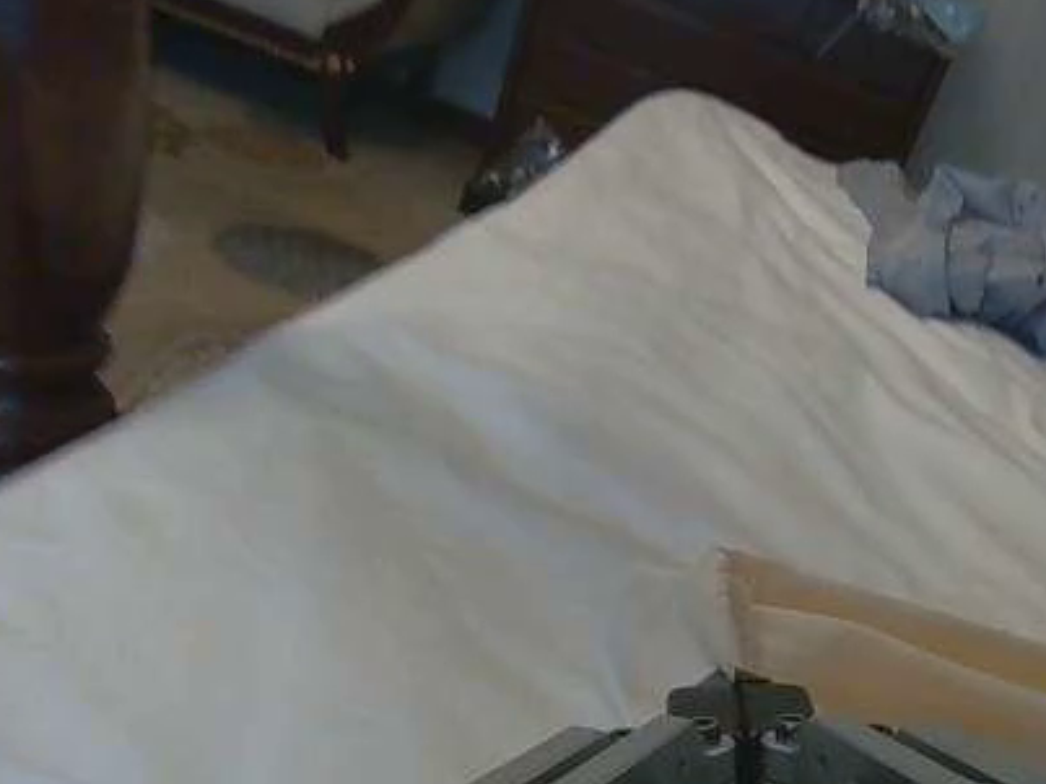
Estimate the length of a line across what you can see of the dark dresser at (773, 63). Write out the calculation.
True size ≈ 113.7 cm
Edge pixels: (529, 4), (930, 101)
Size in pixels = √((930 − 529)² + (101 − 4)²) = 413 px
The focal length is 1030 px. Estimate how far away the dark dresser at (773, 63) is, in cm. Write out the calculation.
Distance = focal length × true size / size in pixels = 1030 × 113.7 / 413 = 283.6 cm
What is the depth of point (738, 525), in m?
0.48
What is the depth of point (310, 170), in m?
2.65
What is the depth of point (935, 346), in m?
0.84
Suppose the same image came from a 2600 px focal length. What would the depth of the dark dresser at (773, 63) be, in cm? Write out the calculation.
Distance = focal length × true size / size in pixels = 2600 × 113.7 / 413 = 715.8 cm
